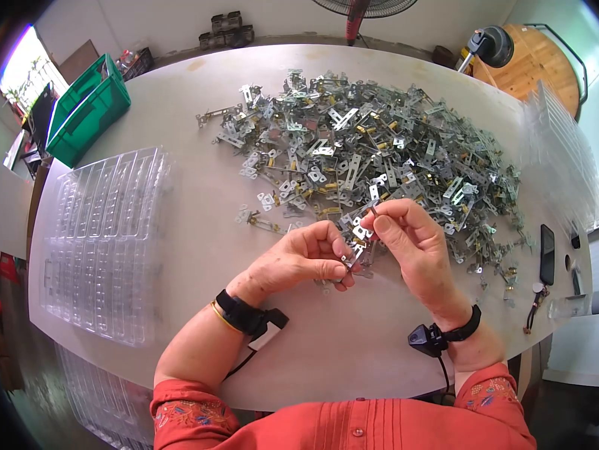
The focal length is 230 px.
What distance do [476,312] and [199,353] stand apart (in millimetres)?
386

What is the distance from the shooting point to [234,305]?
0.288 meters

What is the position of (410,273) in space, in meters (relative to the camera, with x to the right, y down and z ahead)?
(0.113, 0.050, 0.212)

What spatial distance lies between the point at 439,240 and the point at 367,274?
159mm

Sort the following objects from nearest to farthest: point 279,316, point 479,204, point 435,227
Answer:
point 435,227, point 279,316, point 479,204

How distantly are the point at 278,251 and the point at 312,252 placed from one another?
4.8 cm

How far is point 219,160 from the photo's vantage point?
427mm

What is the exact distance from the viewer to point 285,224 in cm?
38.5

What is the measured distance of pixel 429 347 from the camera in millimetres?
254

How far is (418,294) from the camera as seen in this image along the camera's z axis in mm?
219

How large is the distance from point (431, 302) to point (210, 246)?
34.6 centimetres

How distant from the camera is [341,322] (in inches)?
12.91

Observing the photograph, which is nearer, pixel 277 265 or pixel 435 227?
pixel 435 227

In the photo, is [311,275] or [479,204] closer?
[311,275]

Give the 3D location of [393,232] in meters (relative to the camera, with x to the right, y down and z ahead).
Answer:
(0.096, 0.007, 0.223)

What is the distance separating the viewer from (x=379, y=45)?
1746mm

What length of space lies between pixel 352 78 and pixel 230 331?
62.2 centimetres

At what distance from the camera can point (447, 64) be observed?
1.876 meters

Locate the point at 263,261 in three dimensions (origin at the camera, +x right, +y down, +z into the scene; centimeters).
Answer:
(-4.7, 4.7, 29.3)

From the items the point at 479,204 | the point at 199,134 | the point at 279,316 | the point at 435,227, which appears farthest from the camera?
the point at 199,134

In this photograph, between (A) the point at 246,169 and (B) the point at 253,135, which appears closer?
(A) the point at 246,169

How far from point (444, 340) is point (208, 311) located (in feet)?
1.092

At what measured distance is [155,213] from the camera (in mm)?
340
